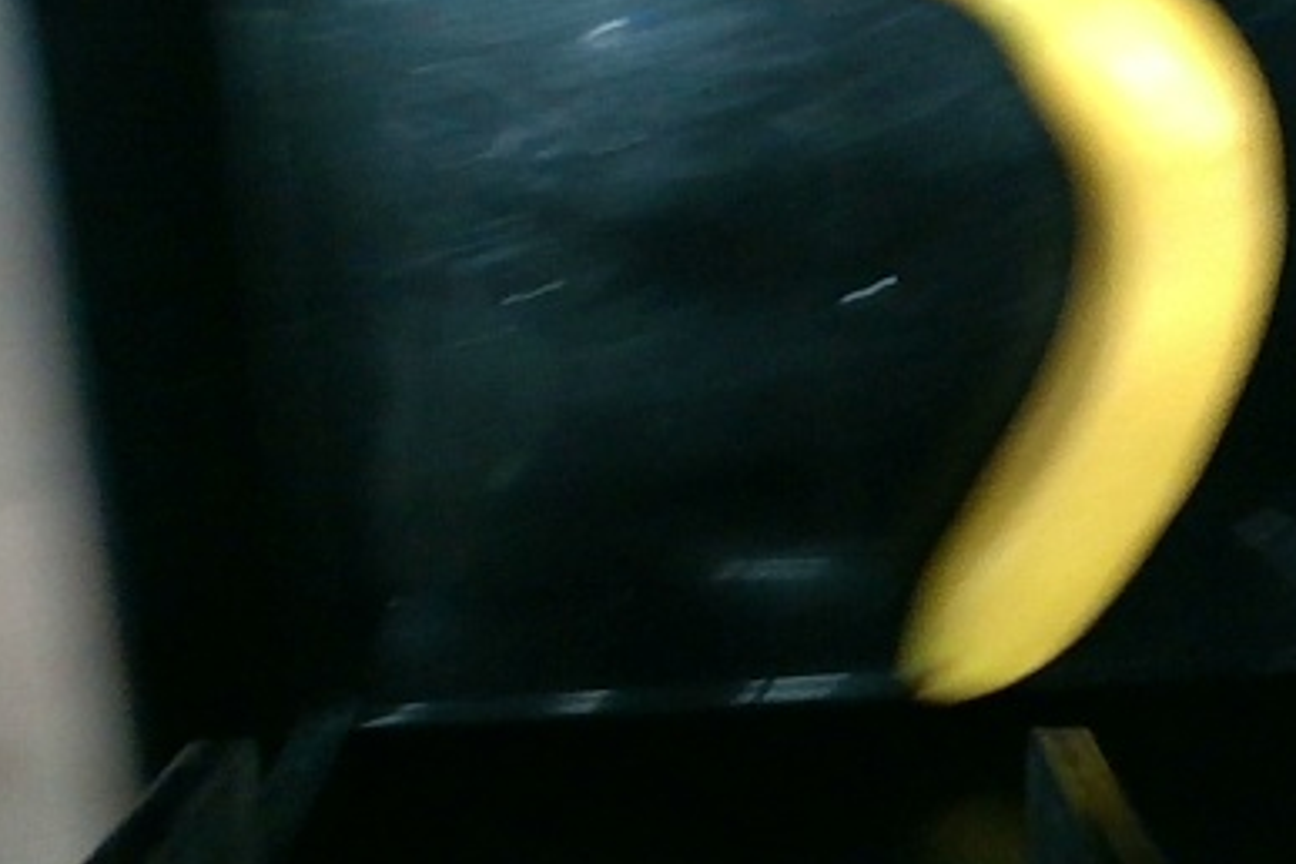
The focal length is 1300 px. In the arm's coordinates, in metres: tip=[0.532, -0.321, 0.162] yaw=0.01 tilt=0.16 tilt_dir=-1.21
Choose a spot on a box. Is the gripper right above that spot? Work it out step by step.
Box: pixel (88, 293)
Where the gripper would land: (654, 362)
Gap right in the picture ≈ -0.101 m
Gap up in the picture ≈ 0.043 m
Picture right, in the arm's axes = (cos(yaw), sin(yaw)) = (cos(0.01), sin(0.01)) = (1.000, 0.010)
Picture up, in the arm's axes = (-sin(yaw), cos(yaw)) = (-0.010, 1.000)
Move = gap right × picture right + gap up × picture up = -0.101 × (1.000, 0.010) + 0.043 × (-0.010, 1.000) = (-0.101, 0.042) m
Goal = tip + move = (0.532, -0.321) + (-0.101, 0.042) = (0.431, -0.279) m
Length of the move = √((-0.101)² + 0.042²) = 0.109 m
Lined up (within 0.02 m)? 0.109 ≥ 0.02, so no
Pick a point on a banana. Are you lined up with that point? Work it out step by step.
Banana: pixel (1126, 293)
Where the gripper would land: (654, 362)
Gap right in the picture ≈ 0.108 m
Gap up in the picture ≈ 0.023 m
Picture right, in the arm's axes = (cos(yaw), sin(yaw)) = (cos(0.01), sin(0.01)) = (1.000, 0.010)
Picture up, in the arm's axes = (-sin(yaw), cos(yaw)) = (-0.010, 1.000)
Move = gap right × picture right + gap up × picture up = 0.108 × (1.000, 0.010) + 0.023 × (-0.010, 1.000) = (0.108, 0.024) m
Goal = tip + move = (0.532, -0.321) + (0.108, 0.024) = (0.640, -0.297) m
Length of the move = √(0.108² + 0.024²) = 0.111 m
Lined up (within 0.02 m)? 0.111 ≥ 0.02, so no
